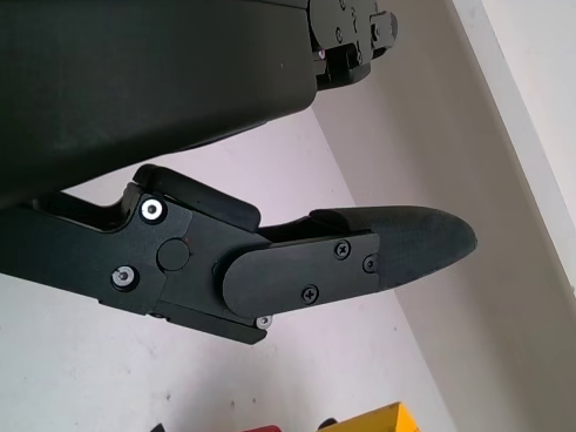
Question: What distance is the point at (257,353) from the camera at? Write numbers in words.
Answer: twenty-seven centimetres

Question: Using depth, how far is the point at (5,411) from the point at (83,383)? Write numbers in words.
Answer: three centimetres

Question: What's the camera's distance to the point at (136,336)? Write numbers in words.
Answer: twenty centimetres

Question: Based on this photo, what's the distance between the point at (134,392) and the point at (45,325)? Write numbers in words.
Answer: five centimetres

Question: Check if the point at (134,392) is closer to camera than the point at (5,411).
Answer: no

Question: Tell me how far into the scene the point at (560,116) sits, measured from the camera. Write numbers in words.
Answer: forty-nine centimetres

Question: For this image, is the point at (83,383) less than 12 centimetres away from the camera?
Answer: no

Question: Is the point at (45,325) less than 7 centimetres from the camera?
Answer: no

